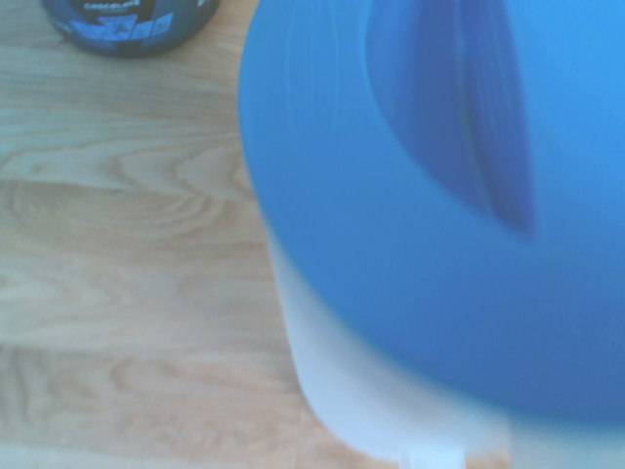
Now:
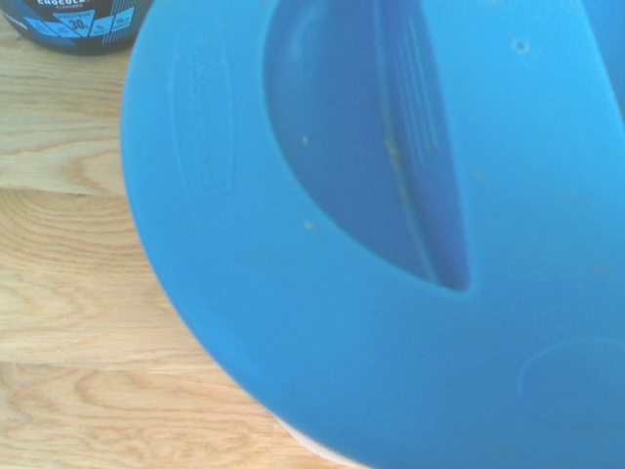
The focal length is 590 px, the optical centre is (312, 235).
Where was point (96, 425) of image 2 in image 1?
[130, 411]
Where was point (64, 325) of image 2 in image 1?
[101, 315]
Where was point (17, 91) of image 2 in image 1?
[58, 91]
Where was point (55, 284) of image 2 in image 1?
[92, 275]
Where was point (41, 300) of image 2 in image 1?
[79, 290]
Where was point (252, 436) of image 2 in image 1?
[280, 425]
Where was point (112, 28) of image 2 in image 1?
[152, 32]
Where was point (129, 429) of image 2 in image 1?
[162, 416]
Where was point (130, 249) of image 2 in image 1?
[166, 243]
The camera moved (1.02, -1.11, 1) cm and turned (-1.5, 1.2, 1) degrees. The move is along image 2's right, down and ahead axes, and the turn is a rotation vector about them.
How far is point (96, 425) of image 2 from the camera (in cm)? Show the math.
In image 1: (130, 411)
Lens distortion: small
Without the rotation = (130, 411) rotated by (1.5, -1.2, -1) degrees = (121, 399)
Parallax in y = 399 − 425 = -26 px
Pixels from centre = 399 − 235 = 164 px
Depth = (focal length × move down − pixels from centre × move ahead) / parallax = (590 × (-1.11) − 164 × 1) / (-26) = (-654.9 − 164) / (-26) = -818.9 / (-26) = 31.5 cm
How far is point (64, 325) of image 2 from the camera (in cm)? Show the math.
In image 1: (101, 315)
Lens distortion: small
Without the rotation = (101, 315) rotated by (1.5, -1.2, -1) degrees = (89, 304)
Parallax in x = 89 − 64 = 25 px
Pixels from centre = 89 − 312 = -223 px
Depth = (focal length × move right − pixels from centre × move ahead) / parallax = (590 × 1.02 − (-223) × 1) / 25 = (601.8 − (-223)) / 25 = 824.8 / 25 = 33.0 cm
